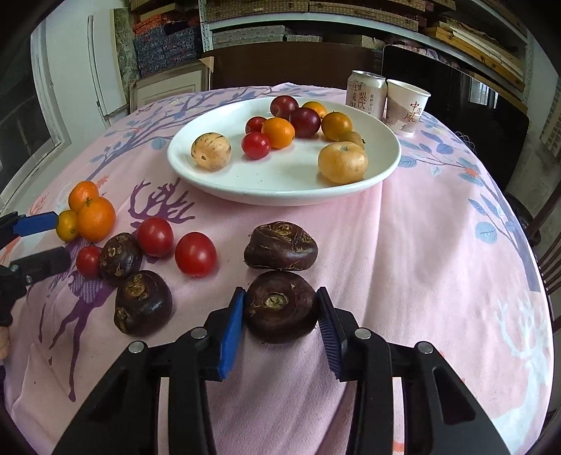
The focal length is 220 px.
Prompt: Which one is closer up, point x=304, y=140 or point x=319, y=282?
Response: Point x=319, y=282

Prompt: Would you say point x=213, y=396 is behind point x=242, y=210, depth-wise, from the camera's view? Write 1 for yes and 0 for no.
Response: 0

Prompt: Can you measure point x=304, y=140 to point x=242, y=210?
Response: About 0.131m

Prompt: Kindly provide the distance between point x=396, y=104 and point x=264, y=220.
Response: About 0.270m

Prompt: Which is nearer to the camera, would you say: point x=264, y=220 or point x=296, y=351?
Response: Point x=296, y=351

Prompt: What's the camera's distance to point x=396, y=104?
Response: About 0.242m

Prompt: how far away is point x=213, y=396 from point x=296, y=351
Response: About 0.053m

